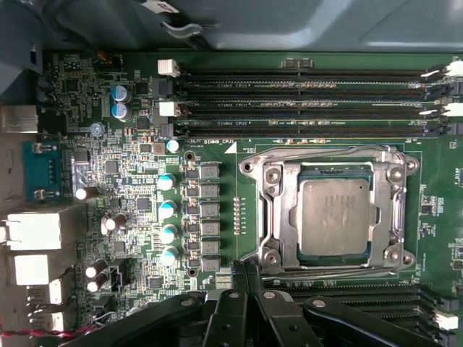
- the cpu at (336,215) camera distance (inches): 6
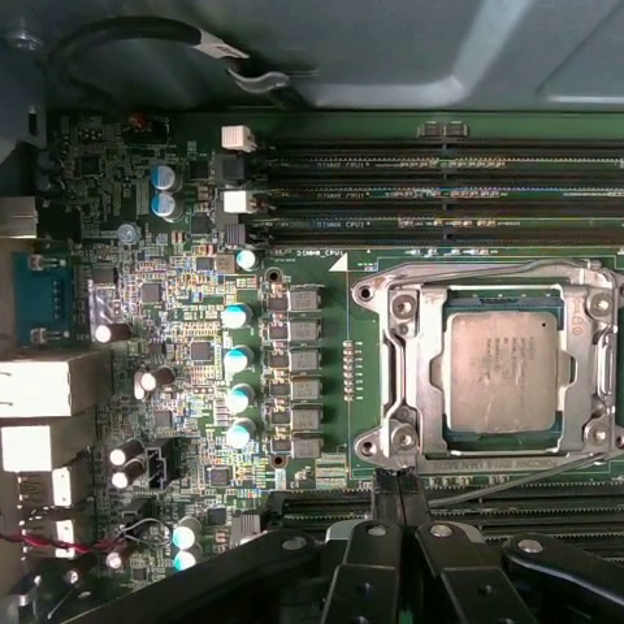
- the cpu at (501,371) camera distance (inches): 7
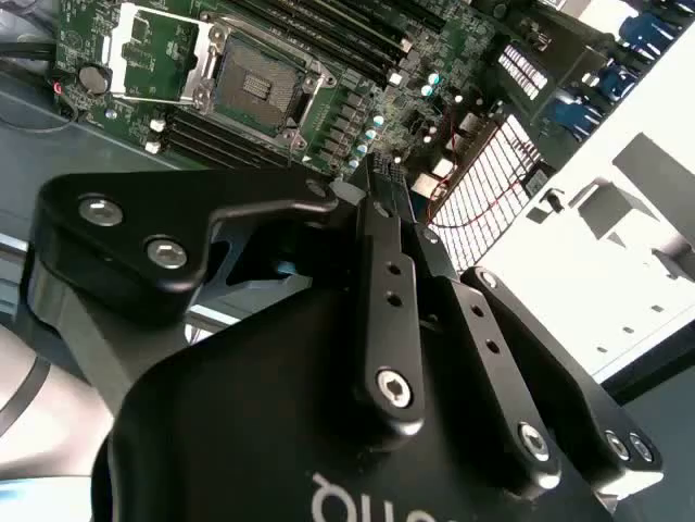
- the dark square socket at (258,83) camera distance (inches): 13
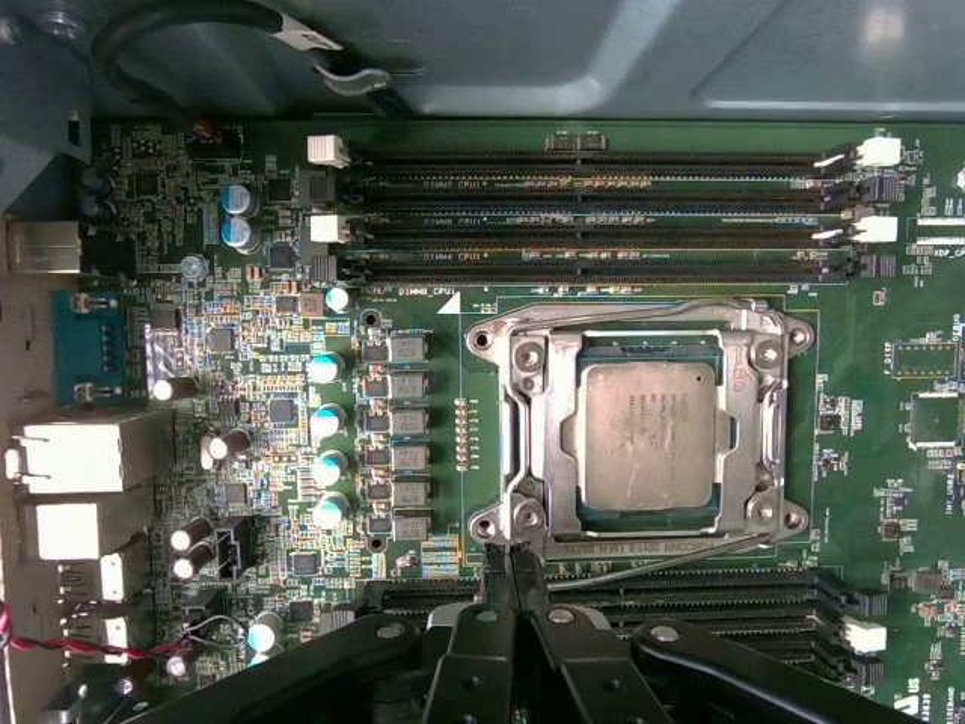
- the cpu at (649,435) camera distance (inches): 7
